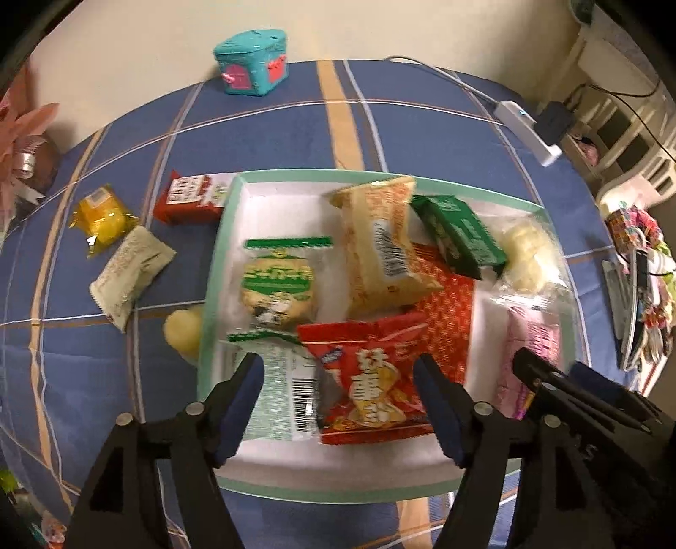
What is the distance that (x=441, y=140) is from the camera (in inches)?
9.52

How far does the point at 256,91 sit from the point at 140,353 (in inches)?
12.87

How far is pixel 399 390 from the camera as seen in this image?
0.127m

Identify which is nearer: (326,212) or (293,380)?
(293,380)

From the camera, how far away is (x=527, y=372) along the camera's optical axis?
11.8 cm

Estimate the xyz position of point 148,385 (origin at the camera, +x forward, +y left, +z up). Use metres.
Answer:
(0.160, 0.153, -0.077)

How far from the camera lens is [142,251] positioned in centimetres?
17.8

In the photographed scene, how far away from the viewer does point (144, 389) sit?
0.158 metres

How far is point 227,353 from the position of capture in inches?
6.49

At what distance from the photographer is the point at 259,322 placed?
156 mm

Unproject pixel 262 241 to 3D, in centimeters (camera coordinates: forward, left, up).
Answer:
(18.6, 5.6, 3.6)

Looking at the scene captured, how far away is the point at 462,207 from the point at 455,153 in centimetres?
10.8

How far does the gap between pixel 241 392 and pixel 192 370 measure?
11.3 centimetres

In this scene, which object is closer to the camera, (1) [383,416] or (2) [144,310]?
(1) [383,416]

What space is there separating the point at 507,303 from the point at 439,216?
8.5cm

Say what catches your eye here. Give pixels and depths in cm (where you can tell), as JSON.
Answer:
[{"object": "cream sachet", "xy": [129, 277], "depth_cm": 16.8}, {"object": "small pale round snack", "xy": [184, 332], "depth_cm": 14.2}, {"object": "blue plaid tablecloth", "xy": [423, 135], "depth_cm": 24.1}, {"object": "red rectangular wafer packet", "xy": [190, 199], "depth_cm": 18.3}, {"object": "yellow wrapped sweet", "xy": [102, 218]}, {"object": "barcode", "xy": [304, 405], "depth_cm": 13.9}]

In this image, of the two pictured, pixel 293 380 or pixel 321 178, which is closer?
pixel 293 380

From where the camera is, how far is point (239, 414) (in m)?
0.080
